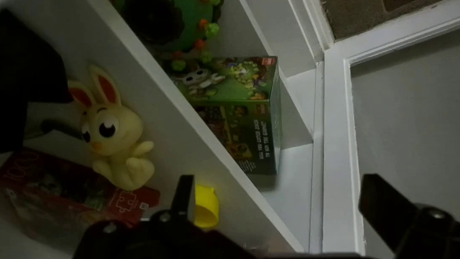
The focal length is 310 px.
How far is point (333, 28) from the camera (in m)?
0.865
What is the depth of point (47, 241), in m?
0.519
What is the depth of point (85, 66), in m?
0.271
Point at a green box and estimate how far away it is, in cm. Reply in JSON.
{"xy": [229, 86], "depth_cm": 50.0}
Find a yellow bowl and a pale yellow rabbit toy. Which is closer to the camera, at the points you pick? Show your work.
Yellow bowl: pixel (207, 203), depth ≈ 35.9 cm
Pale yellow rabbit toy: pixel (111, 124), depth ≈ 28.1 cm
Comparison: 28.1 < 35.9
Closer to the camera: pale yellow rabbit toy
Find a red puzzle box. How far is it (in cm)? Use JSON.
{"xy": [62, 197], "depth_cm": 38.2}
